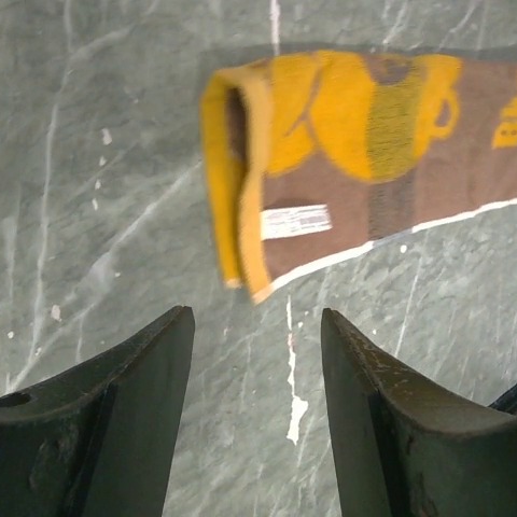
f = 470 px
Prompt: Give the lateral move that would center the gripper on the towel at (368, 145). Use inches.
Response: 2.6 in to the right.

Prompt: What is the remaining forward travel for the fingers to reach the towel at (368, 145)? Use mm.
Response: About 168 mm.

